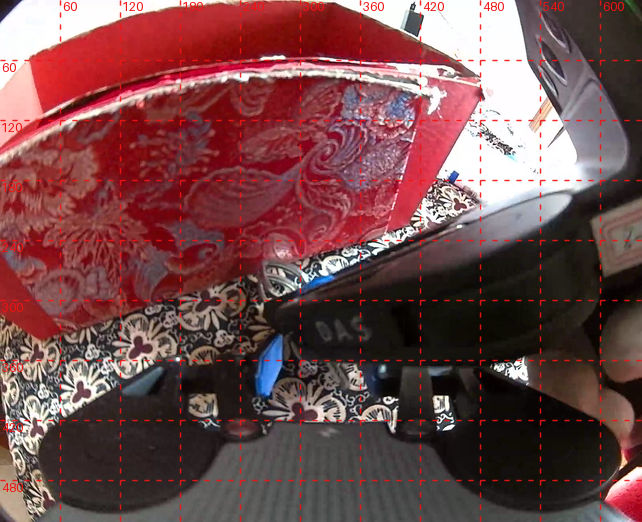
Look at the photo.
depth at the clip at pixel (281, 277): 0.18 meters
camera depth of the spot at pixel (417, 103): 0.11 meters
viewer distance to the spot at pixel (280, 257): 0.17 meters
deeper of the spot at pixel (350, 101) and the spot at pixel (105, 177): The spot at pixel (350, 101)
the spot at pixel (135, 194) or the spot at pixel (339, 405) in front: The spot at pixel (135, 194)
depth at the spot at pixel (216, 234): 0.13 meters
